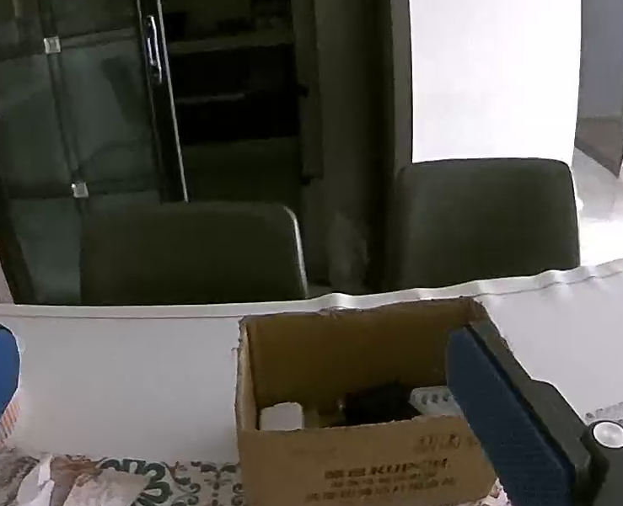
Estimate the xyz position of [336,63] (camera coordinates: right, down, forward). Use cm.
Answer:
(9.4, -61.5, 162.2)

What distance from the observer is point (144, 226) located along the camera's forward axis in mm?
803

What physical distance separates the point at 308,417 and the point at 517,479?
1.608ft

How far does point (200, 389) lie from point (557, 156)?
148.4 centimetres

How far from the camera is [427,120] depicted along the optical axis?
1.512 metres

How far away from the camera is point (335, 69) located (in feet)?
5.354

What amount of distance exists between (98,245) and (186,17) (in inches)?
102.54

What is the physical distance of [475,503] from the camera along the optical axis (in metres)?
0.459

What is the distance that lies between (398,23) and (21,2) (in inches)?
46.40

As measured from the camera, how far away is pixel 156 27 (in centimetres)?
139.0

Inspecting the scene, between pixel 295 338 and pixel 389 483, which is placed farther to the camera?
pixel 295 338

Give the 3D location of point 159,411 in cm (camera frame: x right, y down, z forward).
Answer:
(-17.4, 19.4, 58.3)

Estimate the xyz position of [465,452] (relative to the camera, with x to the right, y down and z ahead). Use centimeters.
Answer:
(13.3, 17.0, 40.3)

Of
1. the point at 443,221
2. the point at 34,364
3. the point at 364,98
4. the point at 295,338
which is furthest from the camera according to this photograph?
the point at 364,98

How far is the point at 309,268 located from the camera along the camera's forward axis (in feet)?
6.576

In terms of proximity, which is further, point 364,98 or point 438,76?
point 364,98

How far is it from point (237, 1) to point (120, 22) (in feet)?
5.746

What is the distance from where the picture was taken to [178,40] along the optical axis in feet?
9.817

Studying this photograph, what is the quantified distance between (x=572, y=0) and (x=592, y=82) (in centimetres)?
251.5

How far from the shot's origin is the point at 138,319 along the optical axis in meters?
0.741

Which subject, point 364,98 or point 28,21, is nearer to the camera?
point 28,21

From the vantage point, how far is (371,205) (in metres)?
1.875

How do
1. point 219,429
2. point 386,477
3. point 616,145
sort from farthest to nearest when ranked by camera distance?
point 616,145, point 219,429, point 386,477
